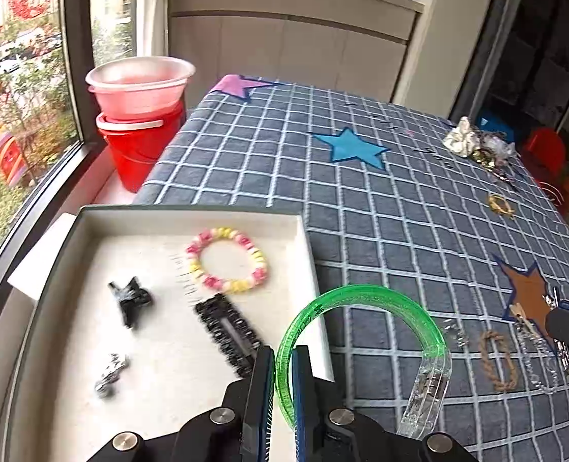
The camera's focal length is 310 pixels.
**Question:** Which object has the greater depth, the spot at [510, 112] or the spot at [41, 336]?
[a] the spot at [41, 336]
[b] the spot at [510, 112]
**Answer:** b

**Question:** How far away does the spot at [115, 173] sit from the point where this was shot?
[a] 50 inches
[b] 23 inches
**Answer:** a

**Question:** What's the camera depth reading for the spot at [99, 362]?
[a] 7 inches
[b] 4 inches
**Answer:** a

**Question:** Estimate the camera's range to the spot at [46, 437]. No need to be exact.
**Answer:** 5 inches.

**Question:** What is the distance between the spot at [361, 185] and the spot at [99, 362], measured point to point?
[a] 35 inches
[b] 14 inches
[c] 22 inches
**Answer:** b

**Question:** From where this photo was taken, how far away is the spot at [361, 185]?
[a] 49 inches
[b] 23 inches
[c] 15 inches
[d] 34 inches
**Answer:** c

